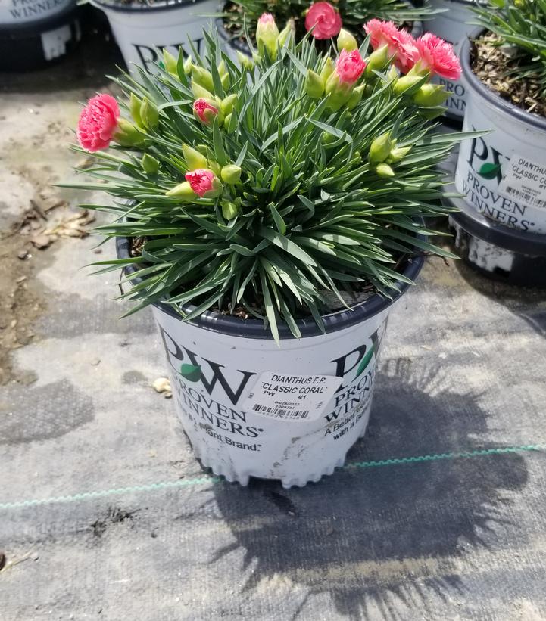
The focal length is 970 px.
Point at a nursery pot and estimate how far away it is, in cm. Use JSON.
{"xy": [274, 386], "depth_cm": 58.0}
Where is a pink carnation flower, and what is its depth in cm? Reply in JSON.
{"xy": [98, 122], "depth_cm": 52.6}
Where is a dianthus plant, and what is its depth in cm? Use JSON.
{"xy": [273, 173], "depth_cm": 54.4}
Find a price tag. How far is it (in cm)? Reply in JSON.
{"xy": [291, 396], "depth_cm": 58.8}
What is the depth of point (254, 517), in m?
0.67
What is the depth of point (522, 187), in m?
0.74
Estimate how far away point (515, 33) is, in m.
0.72
